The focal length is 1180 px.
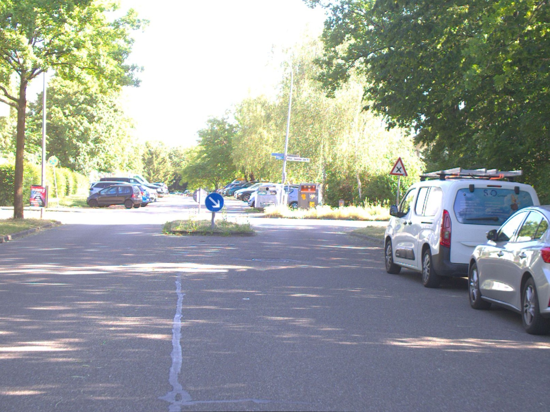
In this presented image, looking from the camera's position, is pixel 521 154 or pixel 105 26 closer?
pixel 521 154

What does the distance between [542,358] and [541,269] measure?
178 centimetres

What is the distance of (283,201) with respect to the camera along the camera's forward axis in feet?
227

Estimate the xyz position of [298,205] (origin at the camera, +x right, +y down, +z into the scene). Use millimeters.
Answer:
(1319, -36, 65587)

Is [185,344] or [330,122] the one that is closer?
[185,344]

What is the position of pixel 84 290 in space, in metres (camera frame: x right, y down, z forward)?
(-2.82, 1.24, 17.31)

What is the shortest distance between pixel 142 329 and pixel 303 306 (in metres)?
3.28

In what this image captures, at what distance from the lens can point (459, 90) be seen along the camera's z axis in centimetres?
2989

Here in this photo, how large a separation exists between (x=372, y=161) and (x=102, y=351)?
57357 millimetres

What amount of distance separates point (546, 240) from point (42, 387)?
22.3ft

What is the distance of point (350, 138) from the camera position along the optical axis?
2692 inches

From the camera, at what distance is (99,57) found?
1596 inches

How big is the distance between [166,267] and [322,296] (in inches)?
233

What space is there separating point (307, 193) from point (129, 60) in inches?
1255

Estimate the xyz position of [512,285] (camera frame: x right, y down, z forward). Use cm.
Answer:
(285, 95, 1423)

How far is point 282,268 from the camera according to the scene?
2243 cm

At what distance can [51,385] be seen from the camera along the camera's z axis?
9132 millimetres

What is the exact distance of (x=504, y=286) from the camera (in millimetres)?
14759

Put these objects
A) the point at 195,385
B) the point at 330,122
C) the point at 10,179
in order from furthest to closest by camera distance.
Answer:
1. the point at 10,179
2. the point at 330,122
3. the point at 195,385

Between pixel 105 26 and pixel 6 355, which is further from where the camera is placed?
pixel 105 26

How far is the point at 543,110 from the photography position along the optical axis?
2380 cm

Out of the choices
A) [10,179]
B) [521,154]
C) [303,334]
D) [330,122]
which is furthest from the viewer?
[10,179]

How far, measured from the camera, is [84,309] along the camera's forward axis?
14.7 metres
